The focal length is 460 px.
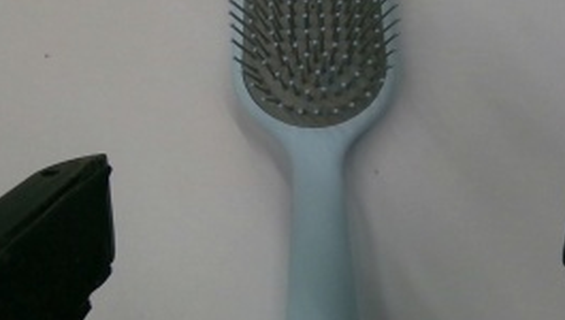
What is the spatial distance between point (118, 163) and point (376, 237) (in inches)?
4.62

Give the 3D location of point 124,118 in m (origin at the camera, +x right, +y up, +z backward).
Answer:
(-0.073, 0.019, -0.214)

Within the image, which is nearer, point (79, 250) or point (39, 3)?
point (79, 250)

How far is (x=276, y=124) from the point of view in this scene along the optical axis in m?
0.191

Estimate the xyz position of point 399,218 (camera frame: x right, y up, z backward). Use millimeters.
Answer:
(48, -24, -191)

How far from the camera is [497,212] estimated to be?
0.617 feet

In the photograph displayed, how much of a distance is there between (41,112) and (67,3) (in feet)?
0.194

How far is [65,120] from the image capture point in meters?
0.217

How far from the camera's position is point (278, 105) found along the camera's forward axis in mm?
188

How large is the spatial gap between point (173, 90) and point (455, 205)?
13.4cm

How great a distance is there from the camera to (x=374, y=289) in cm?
18.5

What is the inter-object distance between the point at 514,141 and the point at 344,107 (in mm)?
76

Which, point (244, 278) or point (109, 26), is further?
point (109, 26)

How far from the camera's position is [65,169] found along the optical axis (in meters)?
0.082

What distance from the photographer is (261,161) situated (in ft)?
0.665

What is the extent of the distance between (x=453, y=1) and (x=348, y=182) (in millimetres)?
102

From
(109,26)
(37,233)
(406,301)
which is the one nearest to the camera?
(37,233)

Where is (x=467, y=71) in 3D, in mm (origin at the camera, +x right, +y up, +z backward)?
(84, 40, -205)

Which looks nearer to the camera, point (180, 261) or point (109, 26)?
point (180, 261)

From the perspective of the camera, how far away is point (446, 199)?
191 millimetres

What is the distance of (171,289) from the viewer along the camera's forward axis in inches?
7.58

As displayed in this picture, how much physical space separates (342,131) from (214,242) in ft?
0.231

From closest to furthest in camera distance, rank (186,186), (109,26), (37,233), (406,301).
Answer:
(37,233) → (406,301) → (186,186) → (109,26)
